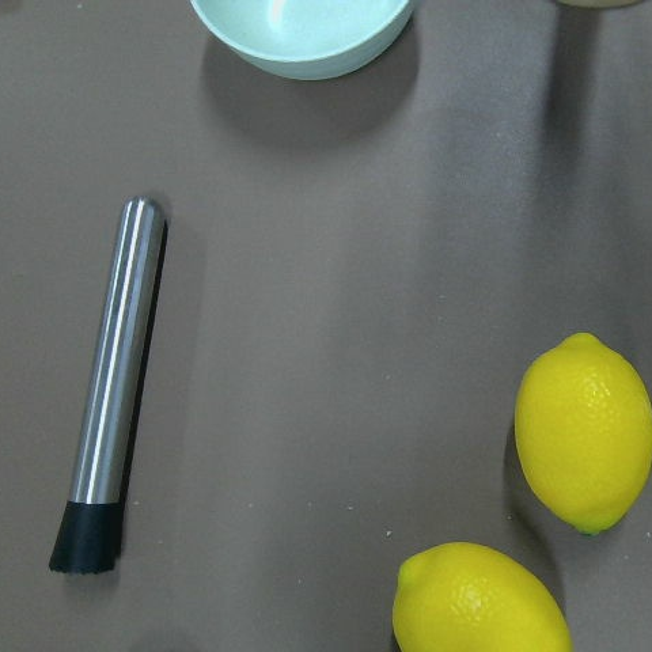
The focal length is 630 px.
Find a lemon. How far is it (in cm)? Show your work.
Pixel: (583, 406)
Edges: (526, 373), (641, 489)
Size in the image = √((641 − 526)² + (489 − 373)²) = 163 px
Physical size ≈ 7.2 cm
Depth = focal length × physical size / size in the image = 630 × 7.2 / 163 = 27.8 cm
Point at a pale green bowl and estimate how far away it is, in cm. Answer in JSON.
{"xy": [296, 40], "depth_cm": 38.4}
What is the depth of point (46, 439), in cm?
36.2
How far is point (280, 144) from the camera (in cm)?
38.0
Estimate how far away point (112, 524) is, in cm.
33.7
